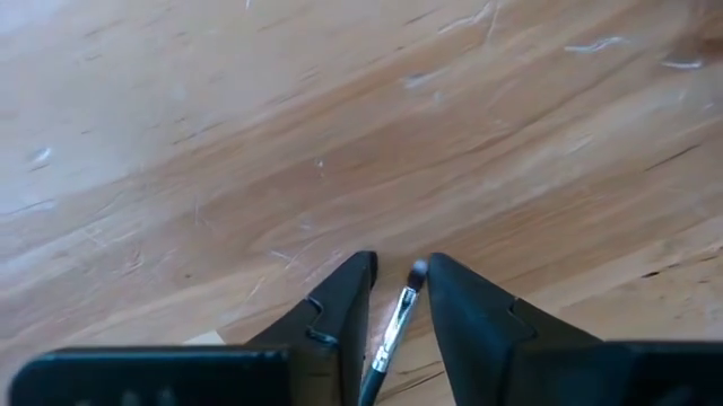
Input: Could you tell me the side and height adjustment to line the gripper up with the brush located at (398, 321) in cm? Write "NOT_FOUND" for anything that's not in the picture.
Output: left by 0.1 / down by 2.1
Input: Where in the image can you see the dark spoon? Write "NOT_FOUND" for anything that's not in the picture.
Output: NOT_FOUND
